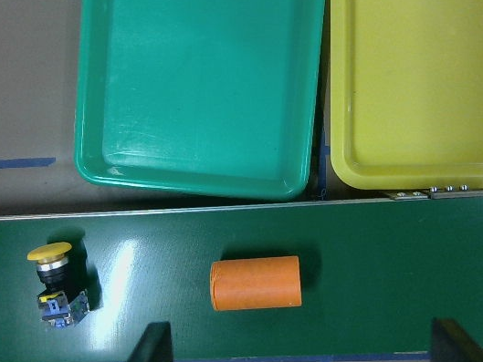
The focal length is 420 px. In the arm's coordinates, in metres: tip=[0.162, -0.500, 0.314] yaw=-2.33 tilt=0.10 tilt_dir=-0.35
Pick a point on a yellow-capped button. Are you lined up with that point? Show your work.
Yellow-capped button: pixel (52, 252)
Spot straight below the gripper: (291, 232)
Gap right in the picture: about -0.224 m
Gap up in the picture: about -0.011 m
Picture right, in the arm's axes = (cos(yaw), sin(yaw)) = (cos(-2.33), sin(-2.33)) = (-0.688, -0.725)
Picture up, in the arm's axes = (-sin(yaw), cos(yaw)) = (0.725, -0.688)
Move = gap right * picture right + gap up * picture up = -0.224 * (-0.688, -0.725) + (-0.011) * (0.725, -0.688) = (0.146, 0.170) m
Goal = tip + move = (0.162, -0.500) + (0.146, 0.170) = (0.308, -0.330) m
Length of the move = sqrt(0.146^2 + 0.170^2) = 0.224 m
Lined up (within 0.02 m)? 0.224 >= 0.02, so no
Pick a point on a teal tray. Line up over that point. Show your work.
Teal tray: pixel (201, 48)
Spot straight below the gripper: (291, 232)
Gap right in the picture: about -0.093 m
Gap up in the picture: about 0.195 m
Picture right, in the arm's axes = (cos(yaw), sin(yaw)) = (cos(-2.33), sin(-2.33)) = (-0.688, -0.725)
Picture up, in the arm's axes = (-sin(yaw), cos(yaw)) = (0.725, -0.688)
Move = gap right * picture right + gap up * picture up = -0.093 * (-0.688, -0.725) + 0.195 * (0.725, -0.688) = (0.205, -0.067) m
Goal = tip + move = (0.162, -0.500) + (0.205, -0.067) = (0.367, -0.567) m
Length of the move = sqrt(0.205^2 + (-0.067)^2) = 0.216 m
Lined up to begin with (within 0.02 m)? 0.216 >= 0.02, so no
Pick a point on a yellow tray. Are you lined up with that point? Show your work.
Yellow tray: pixel (442, 53)
Spot straight below the gripper: (291, 232)
Gap right in the picture: about 0.167 m
Gap up in the picture: about 0.180 m
Picture right, in the arm's axes = (cos(yaw), sin(yaw)) = (cos(-2.33), sin(-2.33)) = (-0.688, -0.725)
Picture up, in the arm's axes = (-sin(yaw), cos(yaw)) = (0.725, -0.688)
Move = gap right * picture right + gap up * picture up = 0.167 * (-0.688, -0.725) + 0.180 * (0.725, -0.688) = (0.016, -0.245) m
Goal = tip + move = (0.162, -0.500) + (0.016, -0.245) = (0.178, -0.745) m
Length of the move = sqrt(0.016^2 + (-0.245)^2) = 0.246 m
Lined up (within 0.02 m)? 0.246 >= 0.02, so no
